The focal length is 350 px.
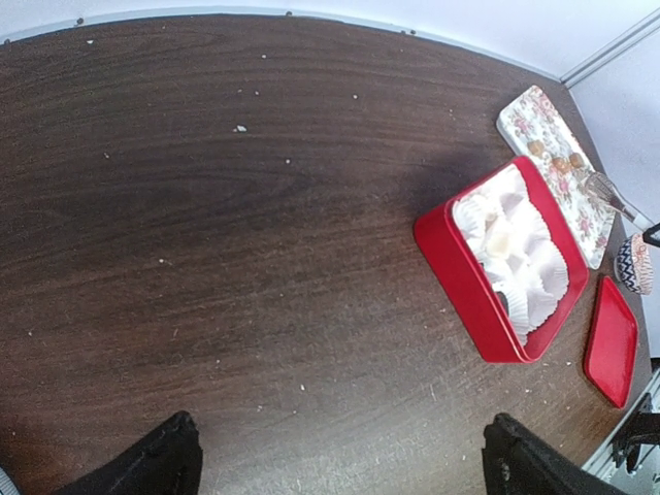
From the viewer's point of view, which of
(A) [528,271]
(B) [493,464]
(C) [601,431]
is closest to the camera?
(B) [493,464]

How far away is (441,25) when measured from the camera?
0.45m

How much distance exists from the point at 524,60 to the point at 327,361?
0.68 m

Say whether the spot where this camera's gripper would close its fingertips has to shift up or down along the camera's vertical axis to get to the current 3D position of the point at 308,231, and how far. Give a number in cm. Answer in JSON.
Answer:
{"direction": "up", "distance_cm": 7.6}

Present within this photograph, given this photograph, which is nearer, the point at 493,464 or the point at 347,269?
the point at 493,464

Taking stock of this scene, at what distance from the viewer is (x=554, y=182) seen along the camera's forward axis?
0.47 metres

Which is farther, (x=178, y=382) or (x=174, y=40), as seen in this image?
(x=174, y=40)

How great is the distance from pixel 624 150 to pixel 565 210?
31.8 cm

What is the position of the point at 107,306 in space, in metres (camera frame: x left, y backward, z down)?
(0.179, -0.227, 0.038)

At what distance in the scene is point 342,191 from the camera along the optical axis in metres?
0.33

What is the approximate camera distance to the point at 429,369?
317mm

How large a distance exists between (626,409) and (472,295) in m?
0.51

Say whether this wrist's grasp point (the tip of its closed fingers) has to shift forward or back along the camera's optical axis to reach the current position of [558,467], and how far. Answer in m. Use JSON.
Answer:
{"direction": "back", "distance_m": 0.035}

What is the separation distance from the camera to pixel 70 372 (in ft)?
0.67

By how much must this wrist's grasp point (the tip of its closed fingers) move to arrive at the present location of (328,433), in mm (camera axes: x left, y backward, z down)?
(10, -175, 95)

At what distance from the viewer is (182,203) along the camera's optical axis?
10.52 inches

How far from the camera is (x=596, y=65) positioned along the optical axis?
1.809 feet

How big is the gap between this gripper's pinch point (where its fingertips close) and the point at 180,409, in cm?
19.5

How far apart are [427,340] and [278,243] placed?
168 millimetres

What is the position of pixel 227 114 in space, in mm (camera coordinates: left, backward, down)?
(106, -300, -136)

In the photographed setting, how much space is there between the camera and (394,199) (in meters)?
0.35

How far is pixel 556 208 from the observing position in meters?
0.38

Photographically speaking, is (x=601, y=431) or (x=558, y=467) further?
(x=601, y=431)

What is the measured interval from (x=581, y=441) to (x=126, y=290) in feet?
1.99

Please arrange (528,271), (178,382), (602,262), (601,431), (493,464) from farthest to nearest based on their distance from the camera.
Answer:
(602,262), (601,431), (528,271), (178,382), (493,464)

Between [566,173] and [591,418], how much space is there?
405 millimetres

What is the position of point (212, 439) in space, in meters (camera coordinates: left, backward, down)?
(0.098, -0.234, 0.142)
